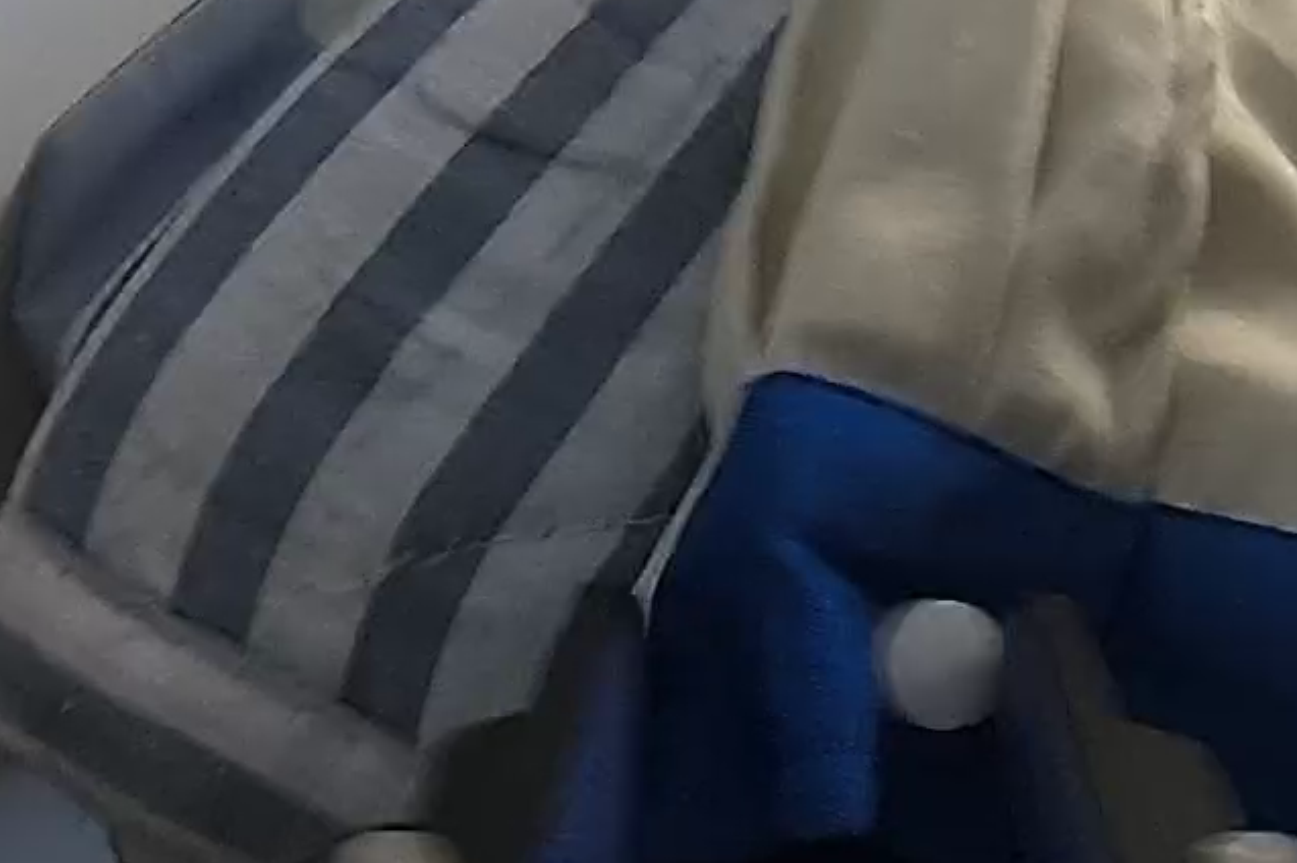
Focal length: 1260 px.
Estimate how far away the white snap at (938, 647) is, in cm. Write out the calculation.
Physical span ≈ 1.2 cm
Edge pixels: (938, 599), (938, 729)
Span in the image = 729 - 599 = 130 px
Depth = focal length · physical span / span in the image = 1260 · 1.2 / 130 = 11.6 cm
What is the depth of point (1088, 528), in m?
0.119
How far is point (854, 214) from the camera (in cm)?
12.6
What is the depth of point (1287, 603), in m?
0.114
